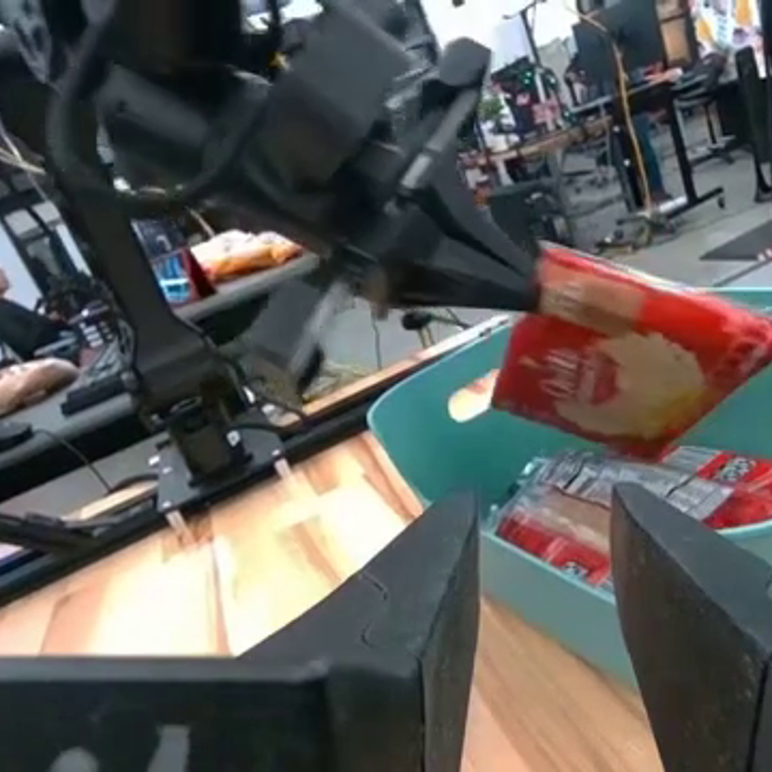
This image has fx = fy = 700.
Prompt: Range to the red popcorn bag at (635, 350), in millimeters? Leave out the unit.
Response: 299

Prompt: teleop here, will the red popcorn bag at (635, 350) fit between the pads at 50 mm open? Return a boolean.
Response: False

